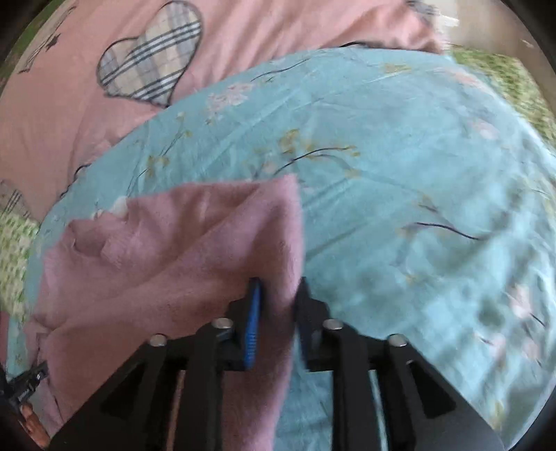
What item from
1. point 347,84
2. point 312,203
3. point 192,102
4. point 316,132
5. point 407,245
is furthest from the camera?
point 192,102

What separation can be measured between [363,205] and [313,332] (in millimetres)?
90

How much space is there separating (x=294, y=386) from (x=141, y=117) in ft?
1.367

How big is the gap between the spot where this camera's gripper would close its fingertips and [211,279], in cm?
4.3

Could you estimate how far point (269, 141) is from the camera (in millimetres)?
177

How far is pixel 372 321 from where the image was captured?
0.325ft

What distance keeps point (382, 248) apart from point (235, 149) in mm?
150

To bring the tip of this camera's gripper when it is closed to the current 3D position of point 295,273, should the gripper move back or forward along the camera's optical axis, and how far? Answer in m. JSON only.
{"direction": "back", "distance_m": 0.021}

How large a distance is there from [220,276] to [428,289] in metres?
0.126

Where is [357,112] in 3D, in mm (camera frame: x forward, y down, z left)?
(168, -111, -76)

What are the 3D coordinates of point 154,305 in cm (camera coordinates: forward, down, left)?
(12.8, 5.3, 8.6)

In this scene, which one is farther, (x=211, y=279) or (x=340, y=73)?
(x=340, y=73)

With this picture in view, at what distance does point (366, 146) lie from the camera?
0.149 meters

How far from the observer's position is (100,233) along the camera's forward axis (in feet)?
0.609

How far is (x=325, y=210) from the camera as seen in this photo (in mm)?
138

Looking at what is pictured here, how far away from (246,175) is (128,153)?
23.2 centimetres

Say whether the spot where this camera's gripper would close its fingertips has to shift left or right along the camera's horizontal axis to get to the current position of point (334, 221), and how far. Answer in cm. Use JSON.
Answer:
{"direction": "right", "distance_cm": 3.6}

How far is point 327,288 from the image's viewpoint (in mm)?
116

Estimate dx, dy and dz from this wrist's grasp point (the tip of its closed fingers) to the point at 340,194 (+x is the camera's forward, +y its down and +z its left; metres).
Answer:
(0.010, -0.061, -0.042)

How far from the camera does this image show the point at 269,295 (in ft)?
0.353

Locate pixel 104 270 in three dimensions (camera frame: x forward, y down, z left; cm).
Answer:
(16.5, 4.2, 17.7)

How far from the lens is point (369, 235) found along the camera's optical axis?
0.399 ft

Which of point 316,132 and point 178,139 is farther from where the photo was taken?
point 178,139

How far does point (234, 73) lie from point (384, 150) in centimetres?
27.3

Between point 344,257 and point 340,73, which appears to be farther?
point 340,73

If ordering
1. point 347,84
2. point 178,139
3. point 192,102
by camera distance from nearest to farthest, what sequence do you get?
point 347,84, point 178,139, point 192,102

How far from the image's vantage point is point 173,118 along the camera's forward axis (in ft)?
0.820
